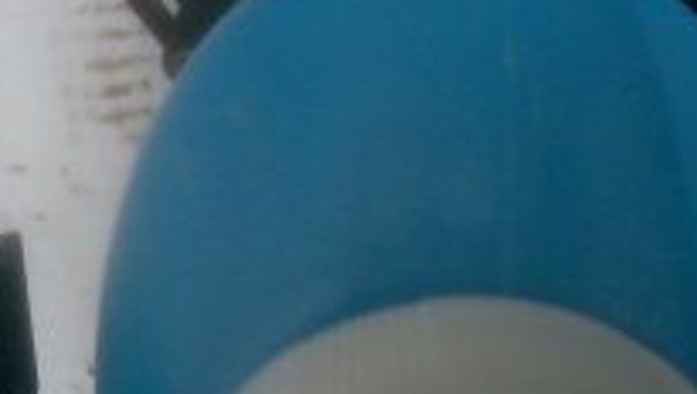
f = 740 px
(1) How far is pixel 504,283 from me, looking through this camera? (in millimetres)
Solution: 72 mm.
(2) Estimate the distance between the camera and pixel 76,113. (in millimetres)
Solution: 314 mm.
(3) depth from camera for pixel 277,297
(in millimetres)
Solution: 70 mm.
(4) Find the depth of pixel 379,168. (in millimetres)
Solution: 72 mm.
(5) Please report the distance between the lens and pixel 147,368. (in millimetres)
Solution: 72 mm.
